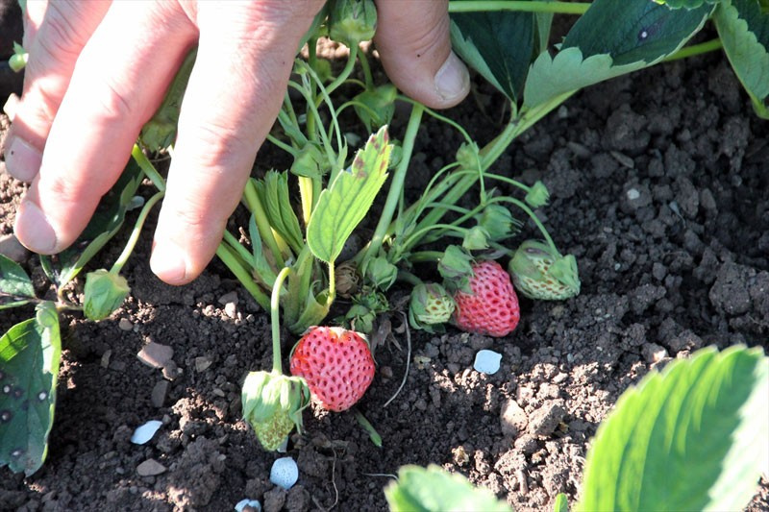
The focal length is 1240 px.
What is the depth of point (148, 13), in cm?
32.9
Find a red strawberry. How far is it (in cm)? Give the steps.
Position in the image: (334, 366)
Endpoints: (308, 331), (359, 399)
Size in the image = √((359 − 308)² + (399 − 331)²) = 85 px
Real size ≈ 2.3 cm
Depth = focal length × real size ÷ size in the image = 1240 × 2.3 ÷ 85 = 33.6 cm
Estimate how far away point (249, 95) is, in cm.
31.3
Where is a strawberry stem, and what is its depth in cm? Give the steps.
Position in the image: (277, 320)
Endpoints: (275, 372), (284, 267)
Size in the image = √((284 − 275)² + (372 − 267)²) = 105 px
Real size ≈ 2.8 cm
Depth = focal length × real size ÷ size in the image = 1240 × 2.8 ÷ 105 = 33.1 cm
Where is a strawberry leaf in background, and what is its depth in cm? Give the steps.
Position in the image: (348, 199)
Endpoints: (314, 256), (386, 130)
Size in the image = √((386 − 314)² + (256 − 130)²) = 145 px
Real size ≈ 3.6 cm
Depth = focal length × real size ÷ size in the image = 1240 × 3.6 ÷ 145 = 30.8 cm
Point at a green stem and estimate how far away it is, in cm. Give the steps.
Position in the image: (395, 186)
Endpoints: (364, 273), (420, 106)
Size in the image = √((420 − 364)² + (273 − 106)²) = 176 px
Real size ≈ 5.1 cm
Depth = focal length × real size ÷ size in the image = 1240 × 5.1 ÷ 176 = 35.9 cm
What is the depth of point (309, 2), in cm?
31.4
